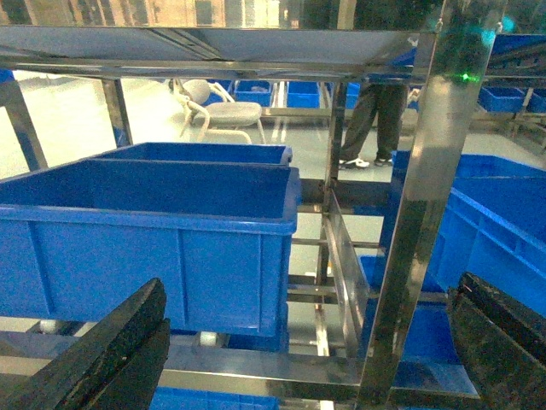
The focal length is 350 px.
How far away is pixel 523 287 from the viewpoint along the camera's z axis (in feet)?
1.317

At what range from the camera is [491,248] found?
45.4cm

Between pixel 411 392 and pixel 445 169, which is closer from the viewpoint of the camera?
pixel 445 169

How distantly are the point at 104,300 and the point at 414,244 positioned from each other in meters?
0.401

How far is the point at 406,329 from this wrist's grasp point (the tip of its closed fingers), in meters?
0.303

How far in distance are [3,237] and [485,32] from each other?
0.552m

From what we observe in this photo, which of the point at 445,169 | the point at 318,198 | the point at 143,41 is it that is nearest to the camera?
the point at 445,169

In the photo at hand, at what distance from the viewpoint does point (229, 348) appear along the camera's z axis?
482 millimetres

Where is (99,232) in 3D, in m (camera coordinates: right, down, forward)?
(-0.223, 0.024, 0.423)

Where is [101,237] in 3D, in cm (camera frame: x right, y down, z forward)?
(-22.2, 2.9, 42.5)

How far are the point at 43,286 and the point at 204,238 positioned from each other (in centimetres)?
23.8

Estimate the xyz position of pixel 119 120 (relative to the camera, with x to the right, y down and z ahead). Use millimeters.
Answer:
(-482, -278, 1023)

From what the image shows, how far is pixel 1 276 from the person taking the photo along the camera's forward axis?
464 millimetres

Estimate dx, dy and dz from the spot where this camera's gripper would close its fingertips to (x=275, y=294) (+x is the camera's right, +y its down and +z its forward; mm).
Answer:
(-16, 81, 342)

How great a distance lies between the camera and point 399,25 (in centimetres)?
22.1

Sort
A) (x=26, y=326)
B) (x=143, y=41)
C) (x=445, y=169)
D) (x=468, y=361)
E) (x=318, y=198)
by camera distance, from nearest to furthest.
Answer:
(x=468, y=361)
(x=445, y=169)
(x=143, y=41)
(x=26, y=326)
(x=318, y=198)

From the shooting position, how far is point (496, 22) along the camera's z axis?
218mm

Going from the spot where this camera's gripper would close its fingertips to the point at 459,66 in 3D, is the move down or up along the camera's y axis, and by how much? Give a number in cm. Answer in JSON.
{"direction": "up", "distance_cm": 12.2}

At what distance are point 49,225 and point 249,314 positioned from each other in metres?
0.275

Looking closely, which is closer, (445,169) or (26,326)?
(445,169)

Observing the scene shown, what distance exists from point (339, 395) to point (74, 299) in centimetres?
37.3

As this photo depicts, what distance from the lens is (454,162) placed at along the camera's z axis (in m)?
0.267

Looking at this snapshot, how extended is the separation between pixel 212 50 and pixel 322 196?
2.490 feet

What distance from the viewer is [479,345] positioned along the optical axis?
8.6 centimetres

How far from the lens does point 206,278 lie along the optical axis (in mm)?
438

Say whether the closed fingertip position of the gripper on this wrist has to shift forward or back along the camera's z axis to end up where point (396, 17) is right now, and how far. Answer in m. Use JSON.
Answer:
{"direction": "forward", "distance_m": 0.118}

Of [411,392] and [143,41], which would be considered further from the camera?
[411,392]
